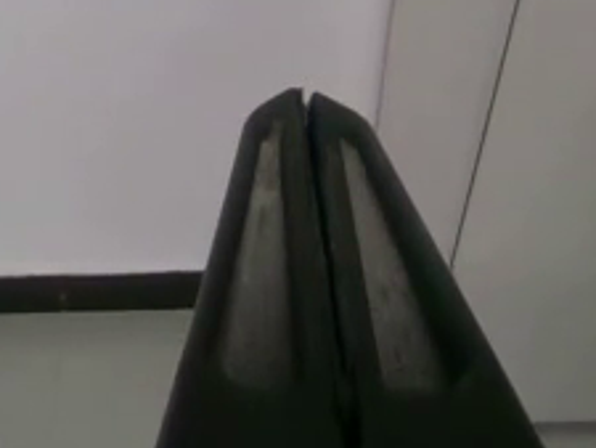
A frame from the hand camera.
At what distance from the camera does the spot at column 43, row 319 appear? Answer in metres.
1.286 m
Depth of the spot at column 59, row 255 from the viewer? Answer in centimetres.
122.3 cm
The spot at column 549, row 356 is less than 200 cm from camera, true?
Yes
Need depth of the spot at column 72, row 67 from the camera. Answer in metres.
0.991 m
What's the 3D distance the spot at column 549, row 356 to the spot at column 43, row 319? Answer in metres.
0.726 m
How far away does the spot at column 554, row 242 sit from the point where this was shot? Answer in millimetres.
809 mm
